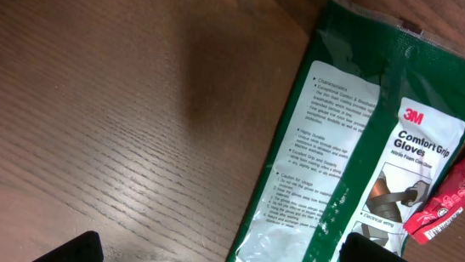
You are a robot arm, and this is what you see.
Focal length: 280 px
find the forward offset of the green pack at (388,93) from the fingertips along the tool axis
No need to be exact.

about 12 cm

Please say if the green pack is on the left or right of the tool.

right

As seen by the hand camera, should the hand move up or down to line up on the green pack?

up

